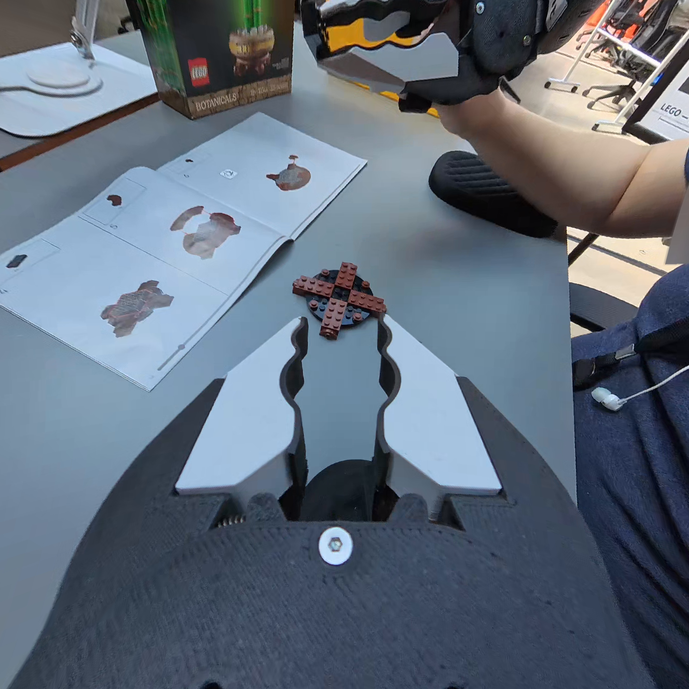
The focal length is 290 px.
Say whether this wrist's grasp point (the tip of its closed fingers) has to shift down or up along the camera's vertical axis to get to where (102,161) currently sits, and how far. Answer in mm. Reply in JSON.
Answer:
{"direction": "up", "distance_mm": 182}

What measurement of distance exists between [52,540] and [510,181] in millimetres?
506

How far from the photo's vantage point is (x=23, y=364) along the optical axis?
19.6 cm

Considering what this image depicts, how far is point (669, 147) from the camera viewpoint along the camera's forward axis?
29.7 cm

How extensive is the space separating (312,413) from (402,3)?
29.4cm

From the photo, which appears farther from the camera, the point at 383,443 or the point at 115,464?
the point at 115,464

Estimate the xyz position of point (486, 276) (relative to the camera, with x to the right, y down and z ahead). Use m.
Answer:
(0.161, -0.077, 0.327)

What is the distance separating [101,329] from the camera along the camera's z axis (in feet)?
0.71

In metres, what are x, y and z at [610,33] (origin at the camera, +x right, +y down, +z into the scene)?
(3.093, -3.624, 3.365)

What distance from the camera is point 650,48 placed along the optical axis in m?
2.69

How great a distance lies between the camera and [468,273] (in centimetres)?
32.4

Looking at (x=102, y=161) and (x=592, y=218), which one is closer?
(x=102, y=161)

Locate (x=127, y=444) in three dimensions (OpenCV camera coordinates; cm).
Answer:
(-13.8, 6.3, 18.4)

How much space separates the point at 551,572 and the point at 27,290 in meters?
0.34

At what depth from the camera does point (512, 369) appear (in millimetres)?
268

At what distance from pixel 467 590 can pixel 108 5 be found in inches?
161.64

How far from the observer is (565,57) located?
12.910ft

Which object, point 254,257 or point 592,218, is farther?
point 592,218

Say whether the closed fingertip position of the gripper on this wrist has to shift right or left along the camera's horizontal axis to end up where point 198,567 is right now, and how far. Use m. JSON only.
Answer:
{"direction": "left", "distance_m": 0.024}

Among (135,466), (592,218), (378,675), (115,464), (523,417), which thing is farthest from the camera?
(592,218)

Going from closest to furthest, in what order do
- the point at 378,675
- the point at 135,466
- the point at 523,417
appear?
the point at 378,675 → the point at 135,466 → the point at 523,417

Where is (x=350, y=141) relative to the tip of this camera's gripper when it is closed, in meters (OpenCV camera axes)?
(0.009, -0.284, 0.272)

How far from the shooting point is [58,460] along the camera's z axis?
0.567ft

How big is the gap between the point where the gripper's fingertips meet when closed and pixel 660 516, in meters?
0.25

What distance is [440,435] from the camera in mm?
74

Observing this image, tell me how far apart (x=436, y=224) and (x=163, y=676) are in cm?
40.0

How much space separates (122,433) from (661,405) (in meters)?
0.38
